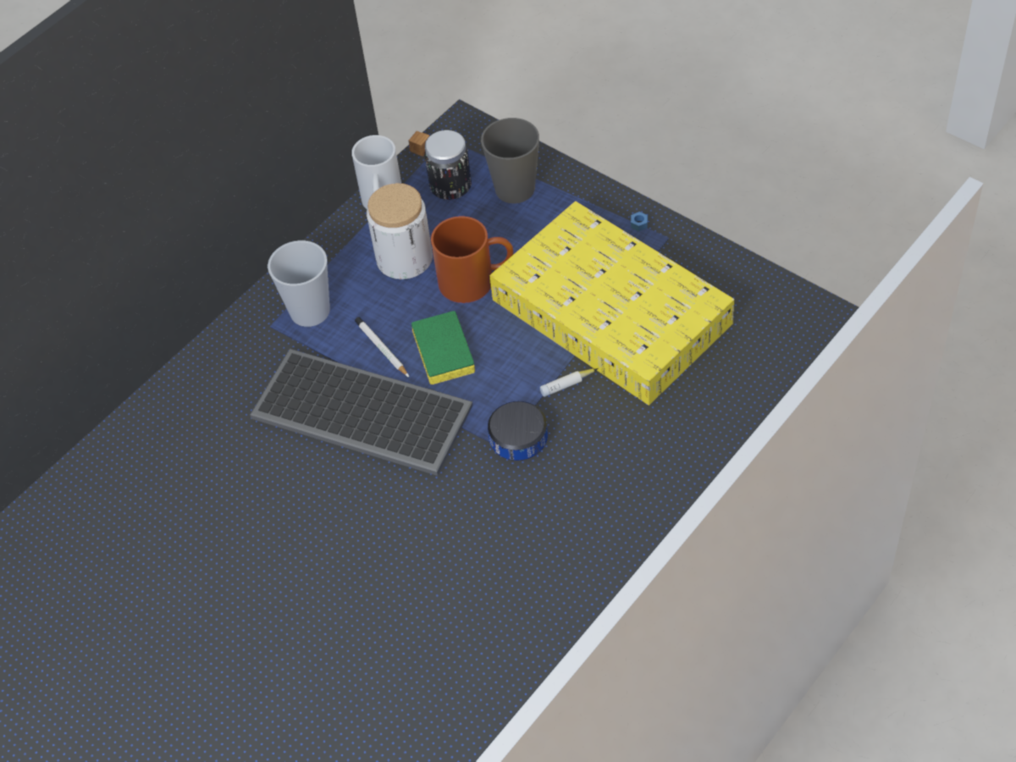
Q: Which is closer to where the photo was taken from, the jar at column 447, row 165 or point column 721, row 21?
A: jar at column 447, row 165
Q: Estimate how far from the lens the cup at column 511, row 157 is. Use m. No need to be exact. Leave out the unit.
A: 2.6
Q: What's the spatial distance between the mug at column 475, row 261 and point column 549, row 127? Use m. No need to be exact. Leave out the unit.
A: 1.4
Q: The mug at column 475, row 261 — depth? Use m. No need to be exact. Leave out the unit.
A: 2.4
Q: How far is it from the jar at column 447, row 165 over to the marker at column 565, row 382? Use m. No need to be exact. Leave out the unit.
A: 0.4
